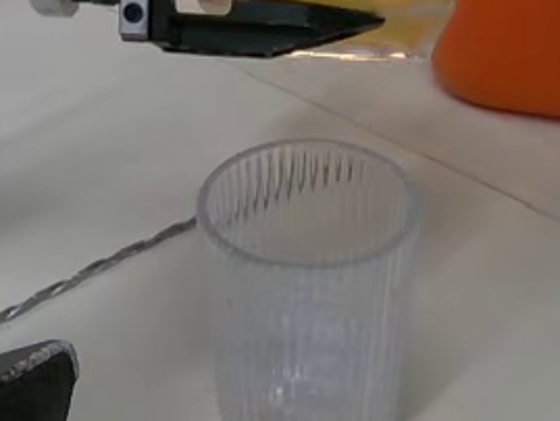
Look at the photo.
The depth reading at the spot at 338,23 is 10.0 inches.
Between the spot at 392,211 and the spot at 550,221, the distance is 6.3 inches.
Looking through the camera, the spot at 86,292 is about 13.9 inches away.
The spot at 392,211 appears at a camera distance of 10.2 inches.
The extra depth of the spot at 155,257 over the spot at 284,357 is 4.9 inches.
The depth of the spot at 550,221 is 15.4 inches.
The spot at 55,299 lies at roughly 13.8 inches from the camera.
